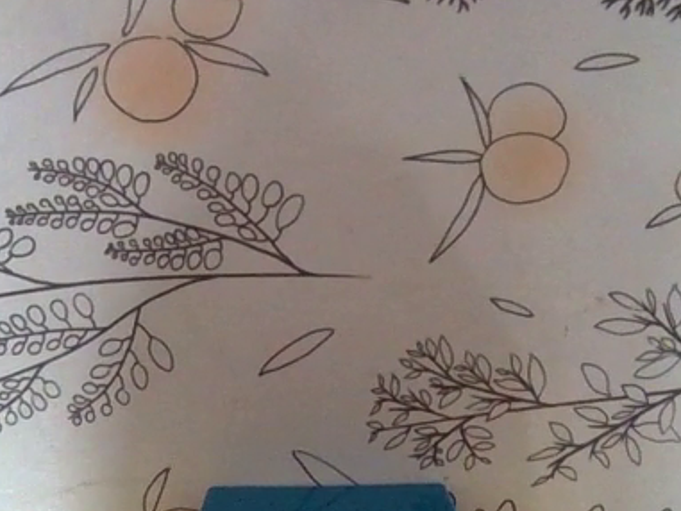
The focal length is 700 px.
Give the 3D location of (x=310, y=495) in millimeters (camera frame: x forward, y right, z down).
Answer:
(88, -4, 31)

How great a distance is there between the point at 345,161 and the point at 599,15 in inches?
1.42

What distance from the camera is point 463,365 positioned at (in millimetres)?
91

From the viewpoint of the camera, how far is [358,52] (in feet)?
0.288

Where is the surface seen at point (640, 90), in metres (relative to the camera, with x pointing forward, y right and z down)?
(0.089, 0.037, -0.021)

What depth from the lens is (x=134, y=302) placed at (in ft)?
0.292

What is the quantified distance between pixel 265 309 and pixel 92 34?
40 millimetres

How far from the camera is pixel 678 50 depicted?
0.292ft

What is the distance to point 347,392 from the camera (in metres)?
0.091

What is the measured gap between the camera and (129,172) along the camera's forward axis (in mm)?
88

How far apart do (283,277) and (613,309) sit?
4.3cm

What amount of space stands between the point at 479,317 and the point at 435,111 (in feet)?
0.088

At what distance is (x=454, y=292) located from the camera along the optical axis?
0.090 m

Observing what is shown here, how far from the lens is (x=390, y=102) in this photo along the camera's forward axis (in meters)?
0.088

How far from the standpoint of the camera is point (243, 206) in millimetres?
89

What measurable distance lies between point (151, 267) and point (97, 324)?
0.034ft

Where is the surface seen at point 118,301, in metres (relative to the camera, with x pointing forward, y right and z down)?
(0.089, -0.029, 0.006)

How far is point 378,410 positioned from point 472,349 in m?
0.015
